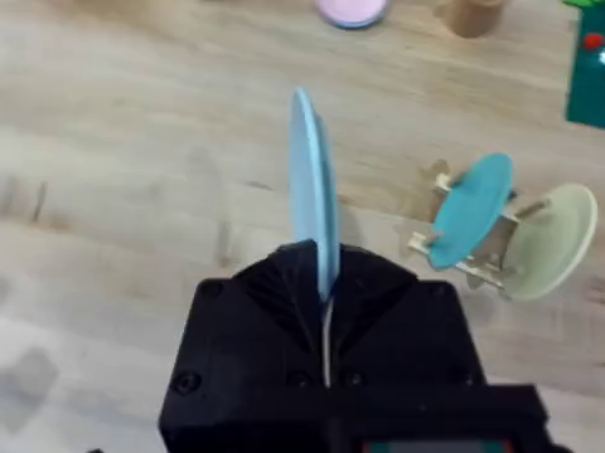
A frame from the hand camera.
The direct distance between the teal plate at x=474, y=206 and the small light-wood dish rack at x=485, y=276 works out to 90 mm.
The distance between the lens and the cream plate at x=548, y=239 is 393 mm.
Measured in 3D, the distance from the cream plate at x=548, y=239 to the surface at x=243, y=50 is 366 mm.
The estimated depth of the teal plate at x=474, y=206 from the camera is 393 mm.
